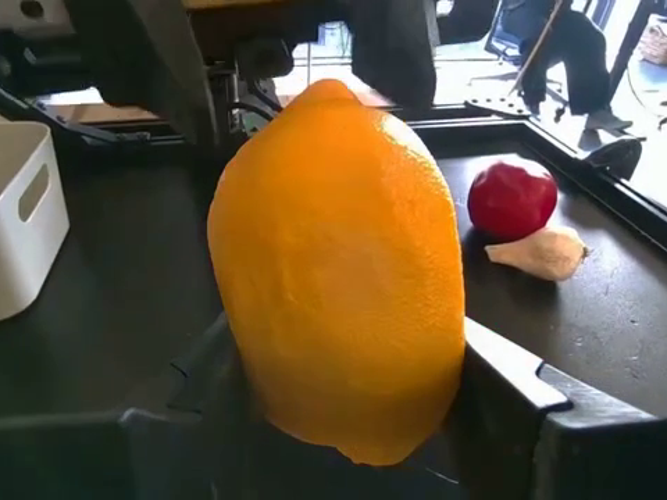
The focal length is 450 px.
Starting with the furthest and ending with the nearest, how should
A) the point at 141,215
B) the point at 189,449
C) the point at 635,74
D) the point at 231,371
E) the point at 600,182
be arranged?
the point at 635,74 > the point at 600,182 > the point at 141,215 > the point at 231,371 > the point at 189,449

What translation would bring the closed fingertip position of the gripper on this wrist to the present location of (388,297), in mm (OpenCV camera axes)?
(4, -11, -33)

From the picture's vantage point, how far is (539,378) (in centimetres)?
7.2

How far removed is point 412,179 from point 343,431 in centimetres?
4.7

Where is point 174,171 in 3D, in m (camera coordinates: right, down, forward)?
(-0.161, -0.079, 0.446)

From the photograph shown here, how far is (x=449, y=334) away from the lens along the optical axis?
81 millimetres

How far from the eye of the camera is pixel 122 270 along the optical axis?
32.7 cm

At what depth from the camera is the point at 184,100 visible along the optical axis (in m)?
0.097

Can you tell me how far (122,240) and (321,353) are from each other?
326mm

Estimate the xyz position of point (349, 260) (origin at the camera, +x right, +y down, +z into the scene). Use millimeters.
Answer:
(3, 2, 75)

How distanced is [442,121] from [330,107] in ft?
1.619

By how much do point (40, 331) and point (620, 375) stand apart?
361mm

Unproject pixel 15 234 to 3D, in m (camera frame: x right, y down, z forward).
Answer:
(-0.194, -0.010, 0.263)

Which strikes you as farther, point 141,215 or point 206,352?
point 141,215

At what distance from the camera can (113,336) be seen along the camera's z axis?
0.907 feet

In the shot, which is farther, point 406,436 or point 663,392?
point 663,392

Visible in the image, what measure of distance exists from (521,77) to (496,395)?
3.164 m

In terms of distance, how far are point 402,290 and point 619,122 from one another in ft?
10.972

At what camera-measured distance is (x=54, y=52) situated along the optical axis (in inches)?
5.64

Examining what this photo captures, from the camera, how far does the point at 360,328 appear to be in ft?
0.246

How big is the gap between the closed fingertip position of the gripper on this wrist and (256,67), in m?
0.119

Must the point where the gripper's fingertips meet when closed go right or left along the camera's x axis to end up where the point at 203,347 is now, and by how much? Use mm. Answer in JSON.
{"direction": "left", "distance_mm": 29}

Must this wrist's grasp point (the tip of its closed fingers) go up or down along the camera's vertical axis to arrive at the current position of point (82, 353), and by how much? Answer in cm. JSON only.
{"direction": "down", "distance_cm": 4.4}

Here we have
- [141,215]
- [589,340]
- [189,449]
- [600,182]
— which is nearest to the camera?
[189,449]

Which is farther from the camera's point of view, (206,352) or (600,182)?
(600,182)

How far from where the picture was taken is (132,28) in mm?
104

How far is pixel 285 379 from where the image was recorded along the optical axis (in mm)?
79
